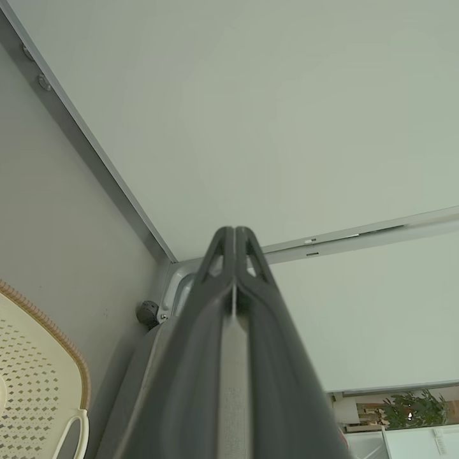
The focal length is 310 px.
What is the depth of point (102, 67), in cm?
60.6
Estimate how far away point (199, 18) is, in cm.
54.2
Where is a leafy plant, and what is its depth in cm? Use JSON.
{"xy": [413, 408], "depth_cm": 421.8}
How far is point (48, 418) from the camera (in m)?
0.435
